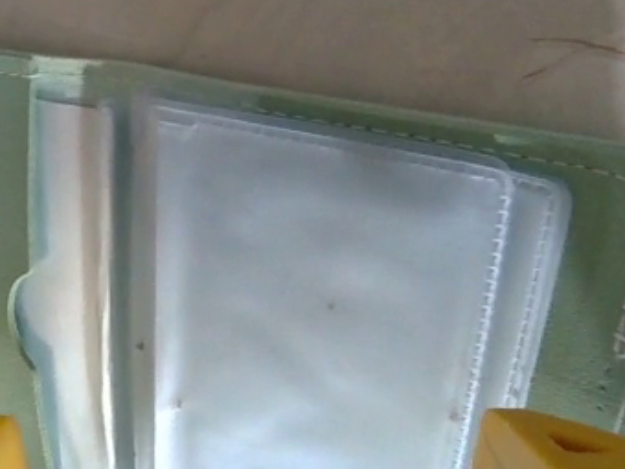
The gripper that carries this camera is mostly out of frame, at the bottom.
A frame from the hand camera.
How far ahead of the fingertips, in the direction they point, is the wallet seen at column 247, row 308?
Approximately 0.031 metres.

